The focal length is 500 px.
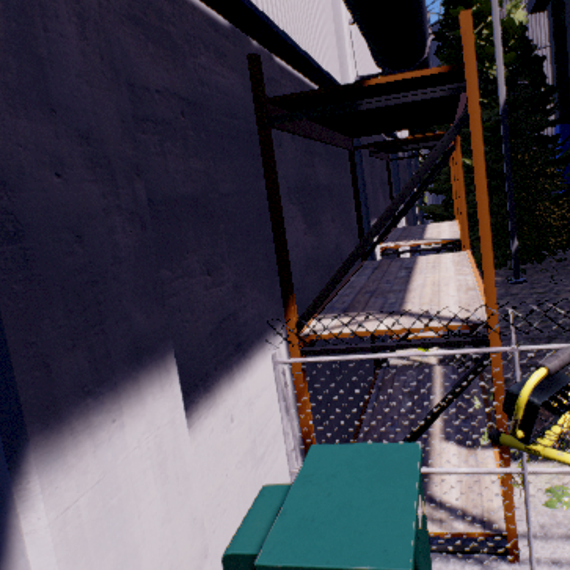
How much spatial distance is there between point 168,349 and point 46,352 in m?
0.76

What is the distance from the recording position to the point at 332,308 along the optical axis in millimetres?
5706

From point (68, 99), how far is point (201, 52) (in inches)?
73.7

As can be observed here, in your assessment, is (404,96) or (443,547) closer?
(404,96)

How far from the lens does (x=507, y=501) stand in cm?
412

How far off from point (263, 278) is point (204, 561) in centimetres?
224

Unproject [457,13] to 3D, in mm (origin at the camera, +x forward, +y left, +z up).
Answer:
(17911, -6576, 10323)

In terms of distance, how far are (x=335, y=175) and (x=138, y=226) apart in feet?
18.4

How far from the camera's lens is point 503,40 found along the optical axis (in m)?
15.7

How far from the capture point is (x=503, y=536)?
4627 mm

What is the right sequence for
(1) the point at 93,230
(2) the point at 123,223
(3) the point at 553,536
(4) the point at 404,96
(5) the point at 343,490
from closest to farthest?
(1) the point at 93,230
(2) the point at 123,223
(5) the point at 343,490
(4) the point at 404,96
(3) the point at 553,536

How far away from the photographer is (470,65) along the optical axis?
377 centimetres

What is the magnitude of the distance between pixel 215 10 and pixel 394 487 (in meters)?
3.70

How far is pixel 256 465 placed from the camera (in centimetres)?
396

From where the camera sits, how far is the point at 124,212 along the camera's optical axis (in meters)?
2.28

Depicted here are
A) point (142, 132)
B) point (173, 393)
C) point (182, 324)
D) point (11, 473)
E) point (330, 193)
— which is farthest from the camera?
point (330, 193)

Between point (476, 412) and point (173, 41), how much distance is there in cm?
609

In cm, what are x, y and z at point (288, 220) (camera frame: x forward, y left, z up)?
(518, -6, 68)

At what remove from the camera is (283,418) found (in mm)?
4535

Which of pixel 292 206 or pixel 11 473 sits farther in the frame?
pixel 292 206

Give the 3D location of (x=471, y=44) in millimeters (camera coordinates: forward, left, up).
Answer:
(3739, -1484, 1906)

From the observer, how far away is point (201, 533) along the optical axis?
2.71 m

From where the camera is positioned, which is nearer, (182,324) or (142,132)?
(142,132)
